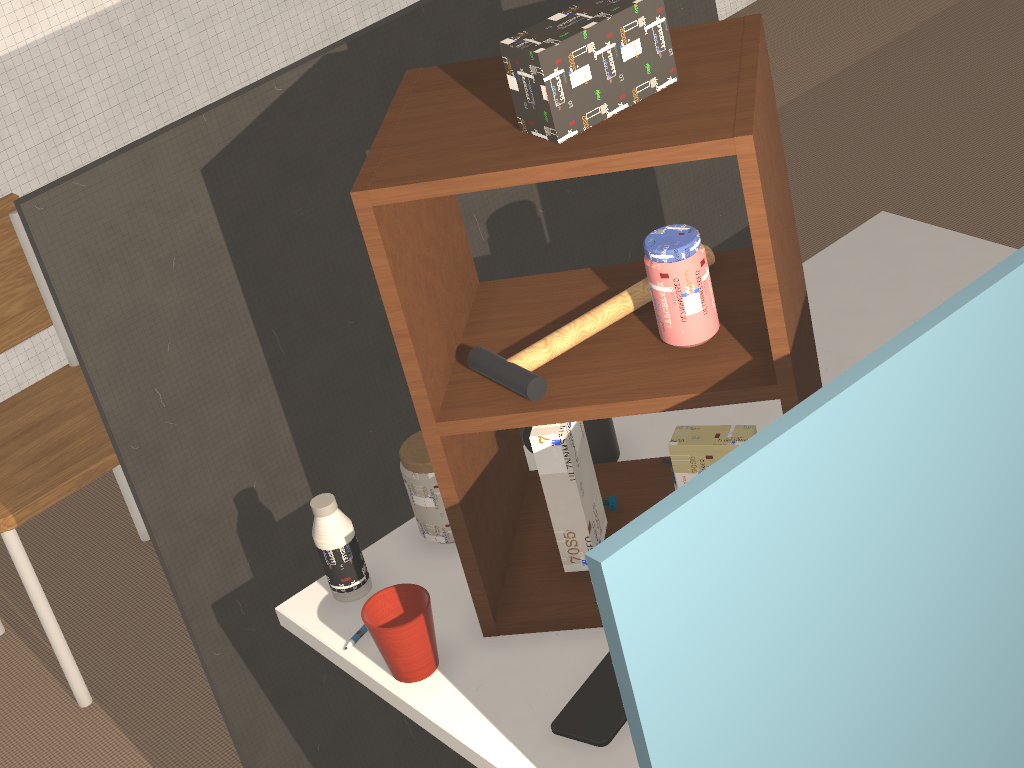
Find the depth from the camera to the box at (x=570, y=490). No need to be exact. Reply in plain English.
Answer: 7 feet or so.
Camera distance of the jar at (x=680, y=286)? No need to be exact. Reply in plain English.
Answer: The camera is 6 feet from the jar at (x=680, y=286).
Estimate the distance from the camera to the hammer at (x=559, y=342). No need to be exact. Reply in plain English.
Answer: Looks like 7 feet.
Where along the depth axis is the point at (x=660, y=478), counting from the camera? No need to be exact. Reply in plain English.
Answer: Its depth is about 7 feet.
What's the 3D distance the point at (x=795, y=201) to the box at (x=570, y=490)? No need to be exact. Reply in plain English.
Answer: Roughly 9 feet.
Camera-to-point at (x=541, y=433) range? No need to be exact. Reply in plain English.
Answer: Maybe 7 feet.
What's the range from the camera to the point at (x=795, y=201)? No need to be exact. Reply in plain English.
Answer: Approximately 16 feet.
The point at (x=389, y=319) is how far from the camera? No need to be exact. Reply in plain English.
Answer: The point at (x=389, y=319) sits about 6 feet away.
